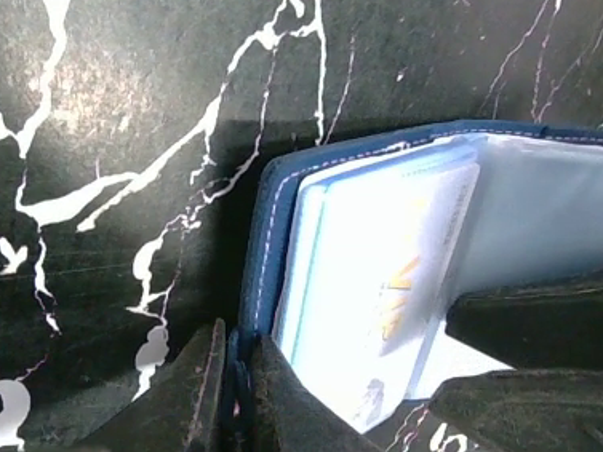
Q: The surface at x=370, y=449 is less than 40 millimetres from camera, true? True or false?
A: false
Q: How far into the scene is the surface at x=346, y=321, counting from the camera? Use mm. Write numbers in words.
A: one hundred sixty-two millimetres
Q: Distance, the surface at x=243, y=218 to the surface at x=331, y=345? Use mm. Write numbers in words.
A: forty-four millimetres
Q: Please report the distance between the lens and the surface at x=243, y=218. Use mm. Write numbers in words.
A: one hundred forty-one millimetres
